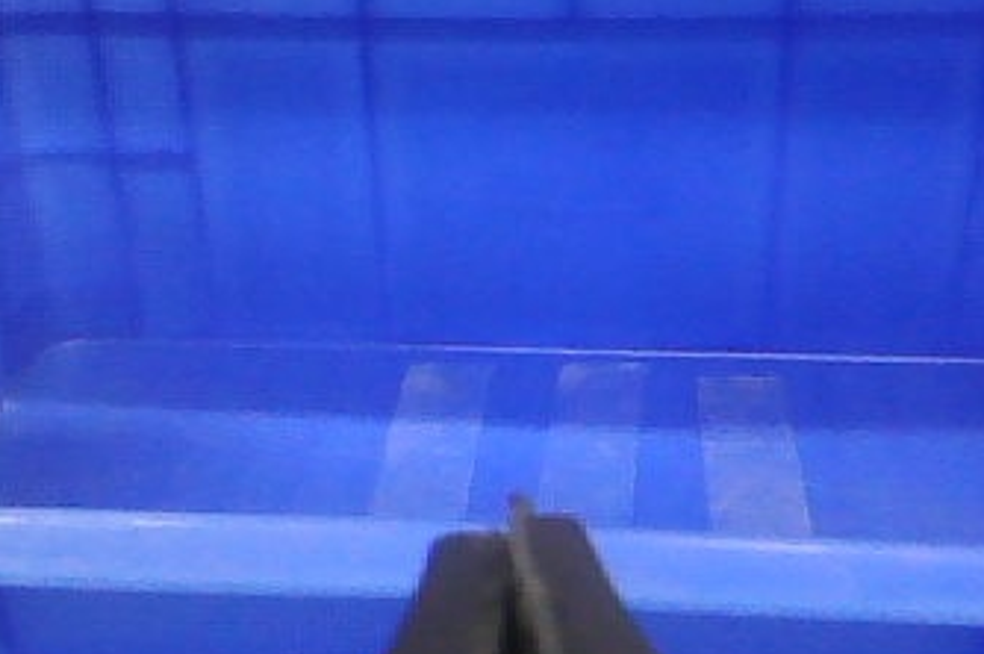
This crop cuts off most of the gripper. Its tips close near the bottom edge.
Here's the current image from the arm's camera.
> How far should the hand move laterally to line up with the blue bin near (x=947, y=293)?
Best guess: 15.6 centimeters right.
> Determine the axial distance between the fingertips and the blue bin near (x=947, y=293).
37.1 centimeters in the pointing direction.
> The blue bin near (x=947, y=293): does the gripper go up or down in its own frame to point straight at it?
Move the gripper down.
